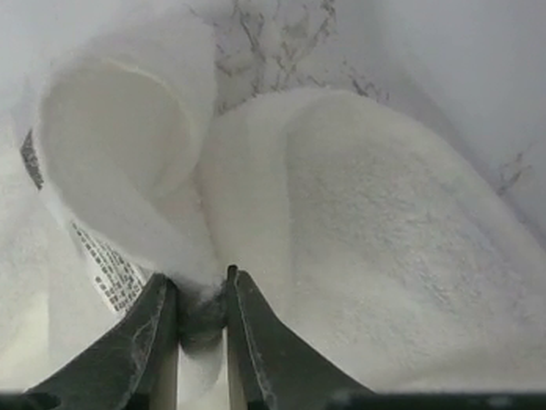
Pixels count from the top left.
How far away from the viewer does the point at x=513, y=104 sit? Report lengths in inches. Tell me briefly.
The camera is separated from the point at x=513, y=104 by 6.8 inches.
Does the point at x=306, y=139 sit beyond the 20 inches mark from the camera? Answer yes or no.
No
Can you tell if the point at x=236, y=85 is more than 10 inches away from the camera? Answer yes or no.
No
